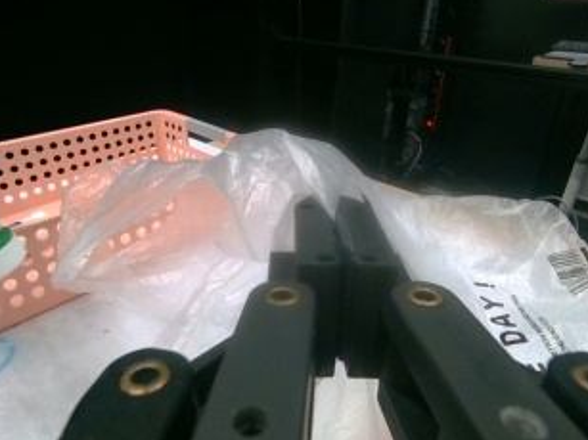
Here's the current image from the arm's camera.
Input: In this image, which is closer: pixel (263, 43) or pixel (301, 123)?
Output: Of pixel (263, 43) and pixel (301, 123), the one in front from the camera's view is pixel (263, 43).
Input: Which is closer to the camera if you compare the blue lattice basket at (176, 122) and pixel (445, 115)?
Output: I don't see the blue lattice basket anywhere in the frame.
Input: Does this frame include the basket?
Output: yes
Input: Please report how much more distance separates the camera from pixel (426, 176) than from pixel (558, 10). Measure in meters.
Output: The distance from the camera to pixel (426, 176) exceeds that to pixel (558, 10) by 0.47 m.
